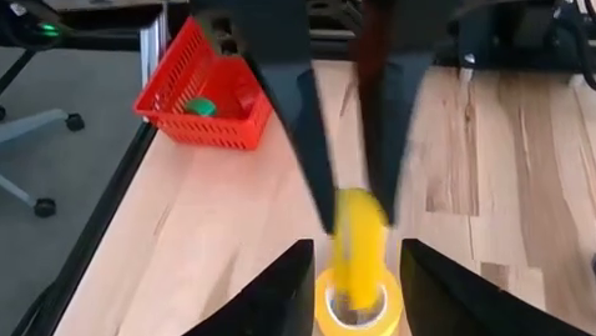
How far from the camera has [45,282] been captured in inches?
51.23

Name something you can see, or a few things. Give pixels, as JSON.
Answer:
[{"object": "yellow tape roll", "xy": [355, 316]}]

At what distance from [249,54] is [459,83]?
1.160ft

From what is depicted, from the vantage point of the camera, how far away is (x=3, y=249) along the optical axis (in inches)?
55.21

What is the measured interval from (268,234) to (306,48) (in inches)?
9.61

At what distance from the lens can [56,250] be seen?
1.364 meters

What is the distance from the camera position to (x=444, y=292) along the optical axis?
0.239 feet

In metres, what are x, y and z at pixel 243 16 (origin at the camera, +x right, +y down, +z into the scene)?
(-0.014, -0.040, 0.109)

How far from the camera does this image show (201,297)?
12.48 inches

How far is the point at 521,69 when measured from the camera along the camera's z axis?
0.398 metres

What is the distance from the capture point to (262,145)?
402 millimetres

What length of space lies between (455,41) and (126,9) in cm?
36.6

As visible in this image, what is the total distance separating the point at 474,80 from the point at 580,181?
146 millimetres

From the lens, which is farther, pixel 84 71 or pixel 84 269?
pixel 84 71

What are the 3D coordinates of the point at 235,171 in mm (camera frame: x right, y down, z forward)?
(-59, 4, 387)

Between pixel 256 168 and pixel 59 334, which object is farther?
pixel 256 168

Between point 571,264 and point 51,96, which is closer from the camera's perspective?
point 571,264

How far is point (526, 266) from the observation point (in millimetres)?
293
